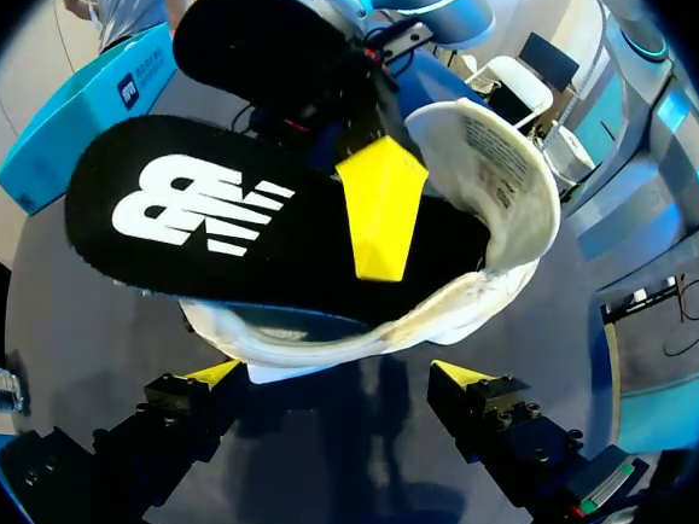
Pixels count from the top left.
Q: Tell me whether point column 448, row 134 is closer to the camera than point column 506, row 134. Answer yes or no.
A: no
Q: How far do you reckon the black insole located at column 198, row 214 is from point column 448, row 134? Tell me briefly.
A: I get 93 millimeters.
Q: Which of these is closer to the viewer: the black insole located at column 198, row 214 or point column 264, row 405? Tell me briefly.
A: Looks like the black insole located at column 198, row 214.
Q: How far is point column 499, row 153 from me, looking through this camera? Tell me briefly.
A: 75 millimeters from the camera.
Q: How far back from the lens is point column 361, row 181? Tell me briefly.
A: The depth is 73 millimeters.
Q: which of point column 414, row 176 and point column 158, row 198 does the camera see from farther away
Tell me briefly.
A: Point column 414, row 176 is further away.
